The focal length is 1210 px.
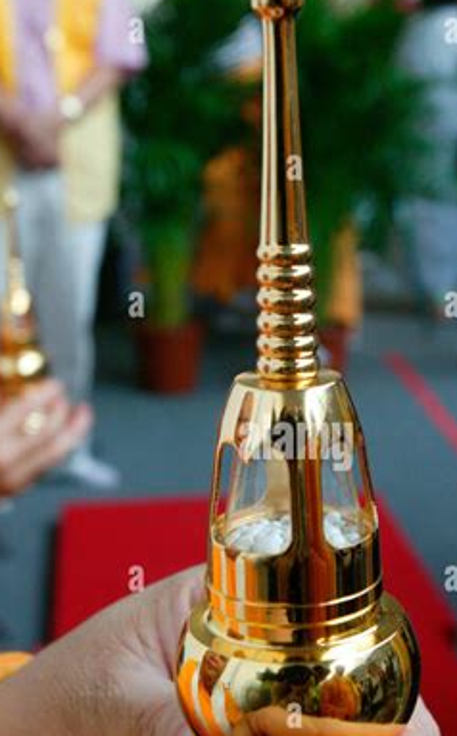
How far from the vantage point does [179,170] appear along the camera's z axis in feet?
9.34

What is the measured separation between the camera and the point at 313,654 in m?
0.29

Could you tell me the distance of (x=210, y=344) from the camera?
279 centimetres

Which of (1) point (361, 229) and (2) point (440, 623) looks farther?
(1) point (361, 229)

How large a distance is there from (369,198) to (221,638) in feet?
9.67

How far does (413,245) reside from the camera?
4.14 metres

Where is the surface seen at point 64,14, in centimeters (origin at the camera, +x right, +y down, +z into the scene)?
(-31, -66, 238)

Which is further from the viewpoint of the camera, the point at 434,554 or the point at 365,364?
the point at 365,364

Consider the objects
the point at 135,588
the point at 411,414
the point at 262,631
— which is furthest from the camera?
the point at 411,414

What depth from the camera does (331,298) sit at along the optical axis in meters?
3.14

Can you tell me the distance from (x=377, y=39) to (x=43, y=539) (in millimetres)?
1595

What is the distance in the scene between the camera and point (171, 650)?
38 cm

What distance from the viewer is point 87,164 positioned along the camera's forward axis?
8.49 feet

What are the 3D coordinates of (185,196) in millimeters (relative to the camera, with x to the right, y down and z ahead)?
(-99, -394, 2876)

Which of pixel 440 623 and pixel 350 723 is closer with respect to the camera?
pixel 350 723

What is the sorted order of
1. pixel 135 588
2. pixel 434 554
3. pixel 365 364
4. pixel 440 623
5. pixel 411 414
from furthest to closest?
pixel 365 364 > pixel 411 414 > pixel 434 554 > pixel 440 623 > pixel 135 588

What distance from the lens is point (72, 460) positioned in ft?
7.75

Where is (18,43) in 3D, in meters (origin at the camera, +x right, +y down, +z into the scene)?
(-0.40, -0.62, 2.42)

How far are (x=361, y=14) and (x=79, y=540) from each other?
2410mm

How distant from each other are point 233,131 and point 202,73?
0.70m

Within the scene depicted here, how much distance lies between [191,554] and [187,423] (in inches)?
85.7

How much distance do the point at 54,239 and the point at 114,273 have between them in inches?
61.3

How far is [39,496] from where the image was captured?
7.64 feet
